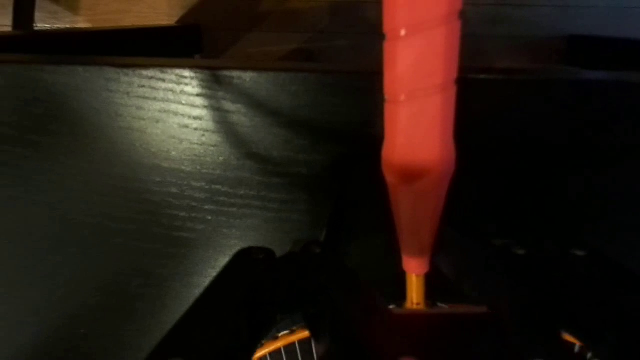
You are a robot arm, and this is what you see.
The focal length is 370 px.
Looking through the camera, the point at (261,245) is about 18.1 cm away.
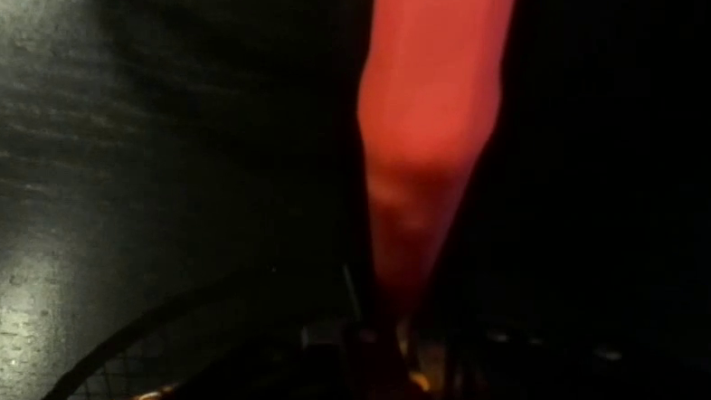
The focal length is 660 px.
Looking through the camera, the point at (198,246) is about 18.6 cm away.
